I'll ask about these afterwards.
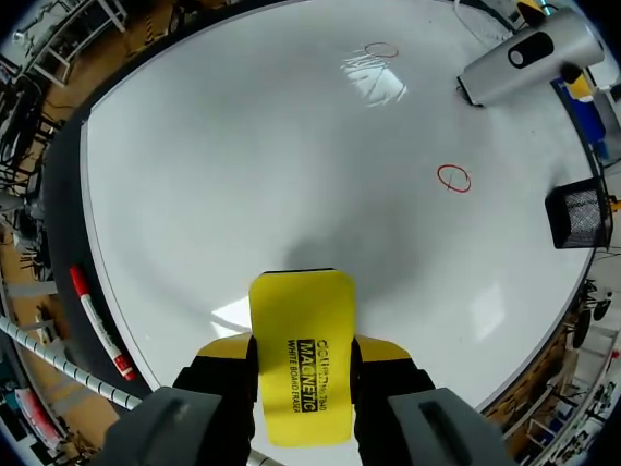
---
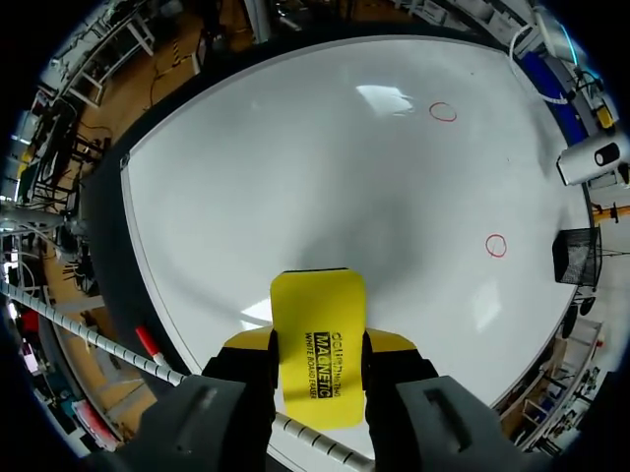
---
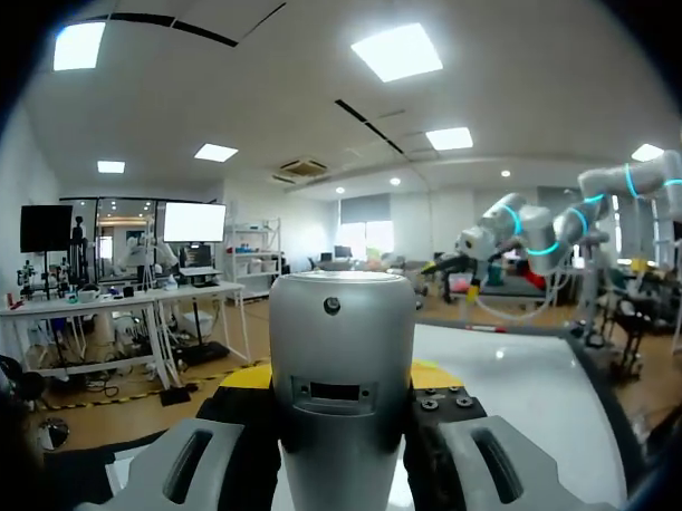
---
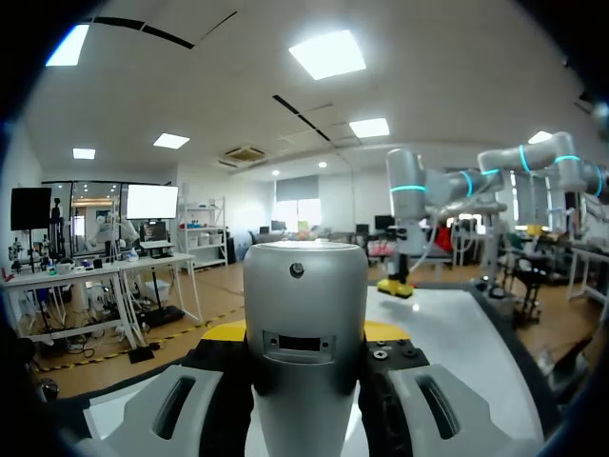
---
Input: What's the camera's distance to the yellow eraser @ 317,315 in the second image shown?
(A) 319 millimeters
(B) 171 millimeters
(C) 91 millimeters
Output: C
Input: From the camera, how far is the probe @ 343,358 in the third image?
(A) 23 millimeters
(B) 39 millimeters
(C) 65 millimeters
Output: C
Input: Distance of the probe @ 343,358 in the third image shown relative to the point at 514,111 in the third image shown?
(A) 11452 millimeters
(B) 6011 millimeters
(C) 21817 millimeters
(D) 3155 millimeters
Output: D
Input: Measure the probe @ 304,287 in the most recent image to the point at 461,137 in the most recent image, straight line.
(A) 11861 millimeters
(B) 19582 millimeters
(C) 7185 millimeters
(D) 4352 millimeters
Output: D
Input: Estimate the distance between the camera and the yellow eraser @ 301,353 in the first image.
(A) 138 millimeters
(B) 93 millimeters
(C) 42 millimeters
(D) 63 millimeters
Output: B
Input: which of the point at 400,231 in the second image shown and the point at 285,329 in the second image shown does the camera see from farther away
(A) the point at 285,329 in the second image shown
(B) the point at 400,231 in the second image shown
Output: B
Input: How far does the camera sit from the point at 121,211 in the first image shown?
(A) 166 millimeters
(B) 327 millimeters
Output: A
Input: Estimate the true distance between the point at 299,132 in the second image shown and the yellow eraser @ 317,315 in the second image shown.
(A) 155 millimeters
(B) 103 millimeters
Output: A
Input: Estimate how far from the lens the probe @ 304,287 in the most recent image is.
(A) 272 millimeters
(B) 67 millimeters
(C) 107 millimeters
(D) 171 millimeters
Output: B
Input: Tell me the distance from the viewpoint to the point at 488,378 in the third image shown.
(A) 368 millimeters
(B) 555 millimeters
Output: A
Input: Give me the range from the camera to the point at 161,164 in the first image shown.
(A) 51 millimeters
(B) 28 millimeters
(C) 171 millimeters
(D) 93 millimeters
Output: C
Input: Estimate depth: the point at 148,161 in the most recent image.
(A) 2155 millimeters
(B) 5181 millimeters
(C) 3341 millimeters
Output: C
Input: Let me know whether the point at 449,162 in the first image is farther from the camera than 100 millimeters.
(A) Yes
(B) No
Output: A
